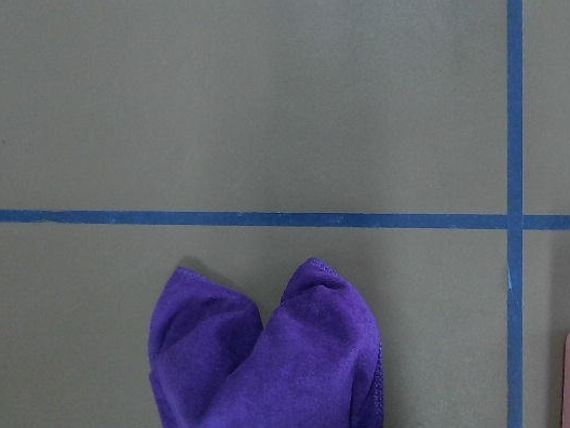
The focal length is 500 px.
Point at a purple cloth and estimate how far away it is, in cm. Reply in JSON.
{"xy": [304, 372], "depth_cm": 29.8}
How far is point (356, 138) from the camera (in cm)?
35.4
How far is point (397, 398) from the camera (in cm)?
34.9
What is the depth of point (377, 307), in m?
0.352
